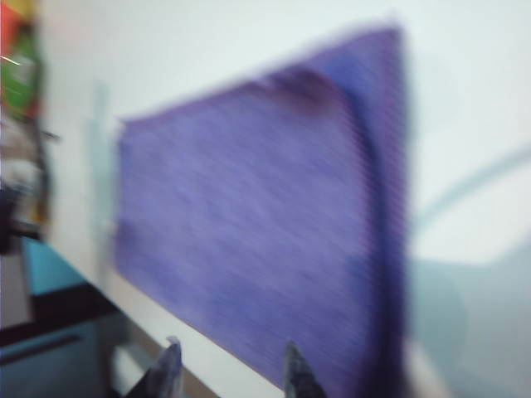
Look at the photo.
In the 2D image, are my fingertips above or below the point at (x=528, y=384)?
Above.

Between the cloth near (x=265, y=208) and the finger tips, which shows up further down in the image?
The finger tips.

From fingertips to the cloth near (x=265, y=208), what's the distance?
9.5 centimeters.

